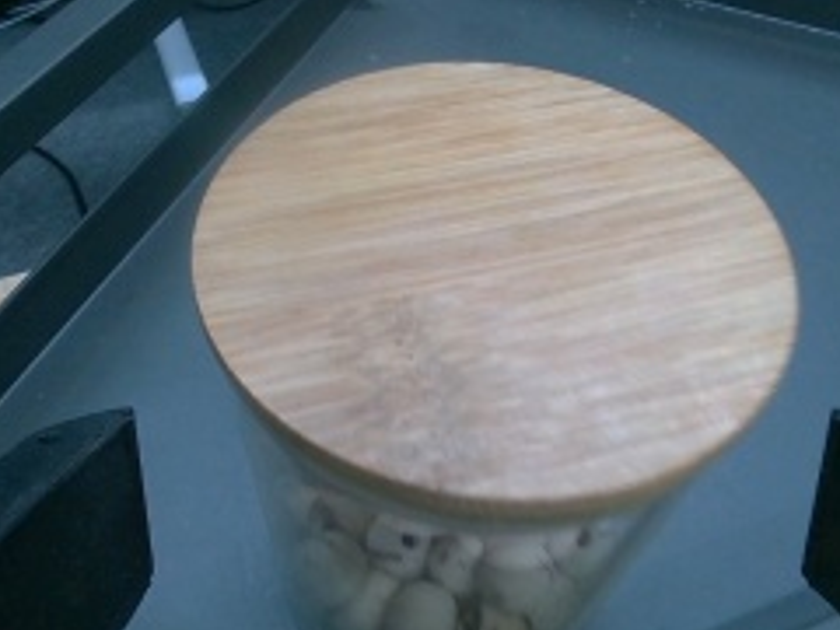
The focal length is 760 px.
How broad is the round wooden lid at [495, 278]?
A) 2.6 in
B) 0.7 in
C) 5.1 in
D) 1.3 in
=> A
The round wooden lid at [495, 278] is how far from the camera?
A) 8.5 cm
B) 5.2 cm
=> A
